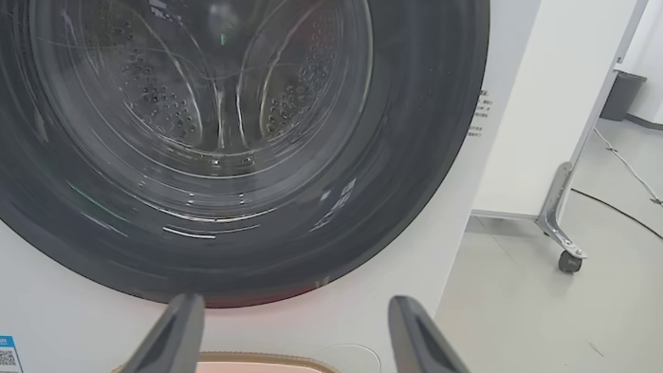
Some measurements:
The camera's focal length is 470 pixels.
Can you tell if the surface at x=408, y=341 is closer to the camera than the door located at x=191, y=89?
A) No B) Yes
B)
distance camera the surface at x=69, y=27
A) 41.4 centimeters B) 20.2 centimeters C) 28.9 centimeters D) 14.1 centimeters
A)
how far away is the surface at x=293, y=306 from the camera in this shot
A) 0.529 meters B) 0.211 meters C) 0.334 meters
A)
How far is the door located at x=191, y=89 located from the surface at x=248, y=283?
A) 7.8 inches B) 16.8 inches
A)
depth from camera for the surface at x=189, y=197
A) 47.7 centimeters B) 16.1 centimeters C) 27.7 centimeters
A)
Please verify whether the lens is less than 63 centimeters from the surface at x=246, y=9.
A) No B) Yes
B)
